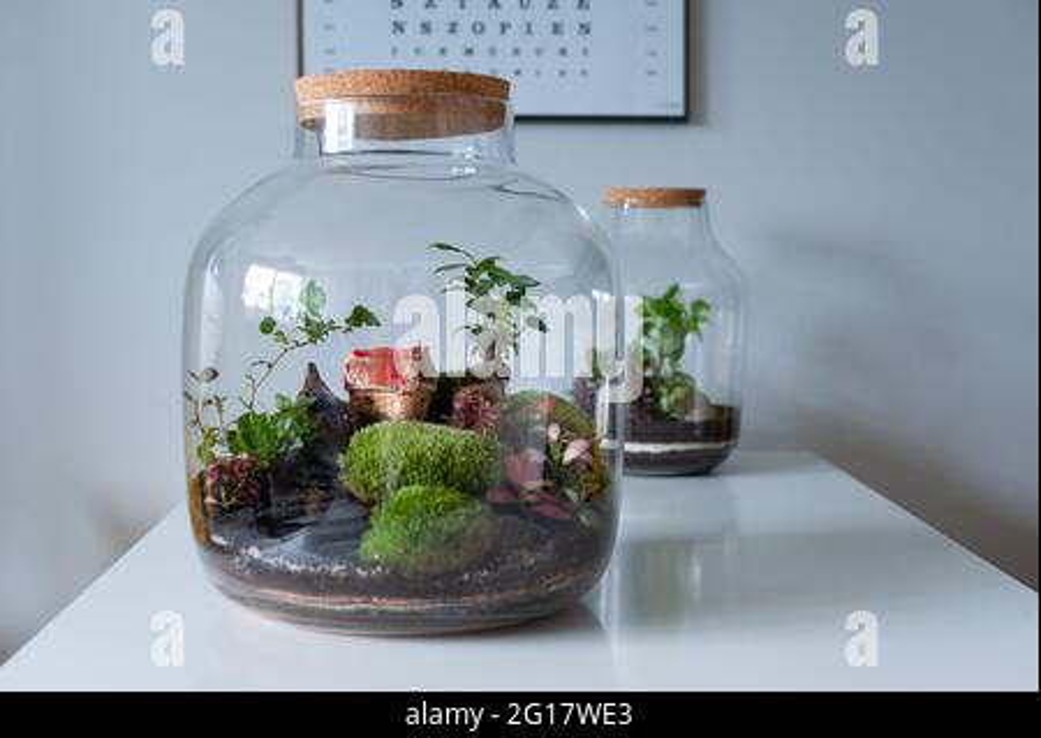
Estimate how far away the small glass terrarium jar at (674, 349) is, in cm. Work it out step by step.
Edge pixels: (666, 186), (694, 475)
True size ≈ 37.0 cm
Size in pixels = sqrt((694 - 666)^2 + (475 - 186)^2) = 290 px
Focal length ≈ 1190 px
Depth = focal length * true size / size in pixels = 1190 * 37.0 / 290 = 151.8 cm
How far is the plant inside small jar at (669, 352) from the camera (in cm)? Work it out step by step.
Edge pixels: (677, 284), (670, 420)
True size ≈ 17.0 cm
Size in pixels = sqrt((677 - 670)^2 + (420 - 284)^2) = 136 px
Depth = focal length * true size / size in pixels = 1190 * 17.0 / 136 = 148.8 cm
